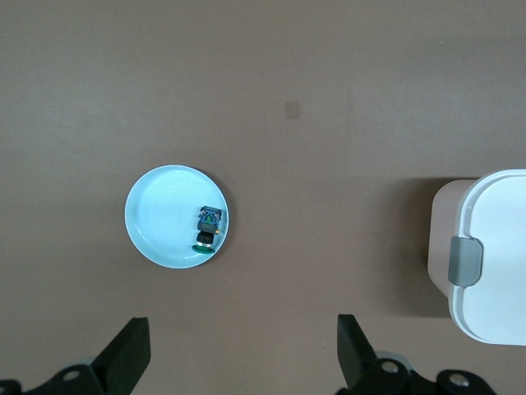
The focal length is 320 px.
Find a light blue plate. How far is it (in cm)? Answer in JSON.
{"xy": [165, 202], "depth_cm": 56.8}
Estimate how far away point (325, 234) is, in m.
0.566
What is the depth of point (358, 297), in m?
0.581
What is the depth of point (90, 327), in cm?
61.2
